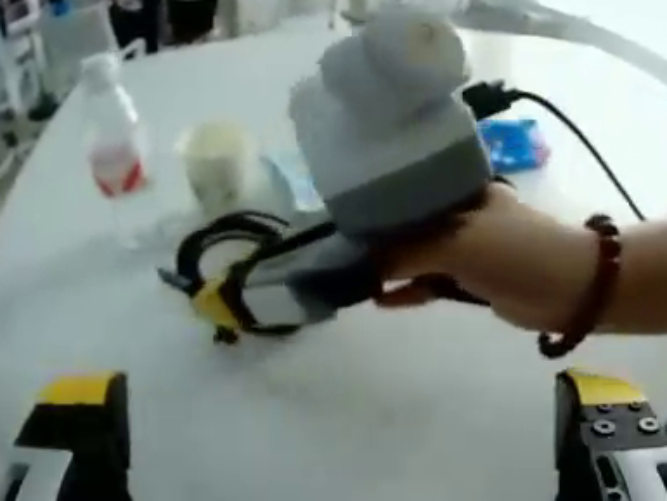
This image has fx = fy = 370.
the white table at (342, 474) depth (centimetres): 18.7
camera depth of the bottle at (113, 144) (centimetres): 23.8
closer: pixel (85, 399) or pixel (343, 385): pixel (85, 399)
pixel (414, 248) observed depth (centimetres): 13.8
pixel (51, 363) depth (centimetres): 21.7
